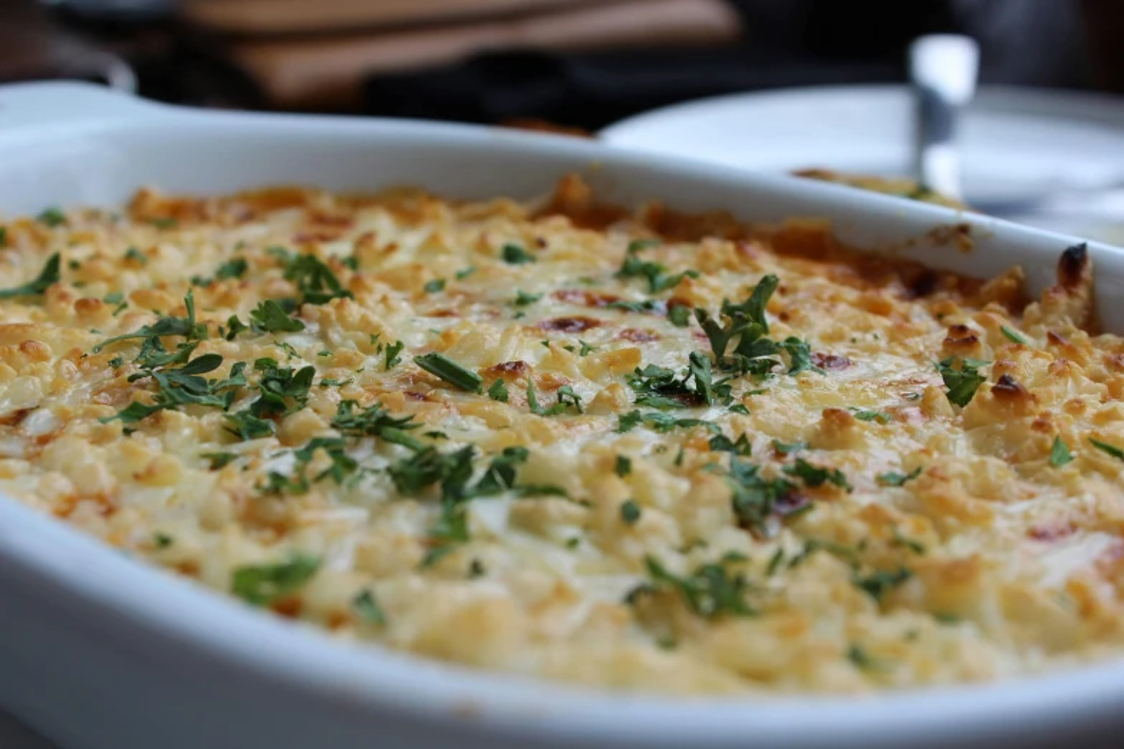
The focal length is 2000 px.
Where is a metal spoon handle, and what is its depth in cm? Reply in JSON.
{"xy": [940, 106], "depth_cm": 63.6}
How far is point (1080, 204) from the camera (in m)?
0.583
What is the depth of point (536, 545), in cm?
40.2
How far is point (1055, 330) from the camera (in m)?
0.479
